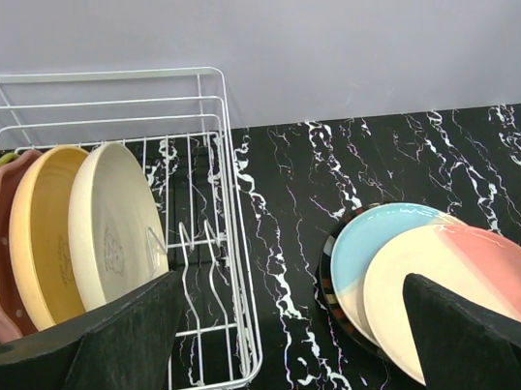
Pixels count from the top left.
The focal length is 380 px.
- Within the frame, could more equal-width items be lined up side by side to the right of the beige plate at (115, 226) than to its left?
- Yes
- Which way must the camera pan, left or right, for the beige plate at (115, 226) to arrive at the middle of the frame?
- Left
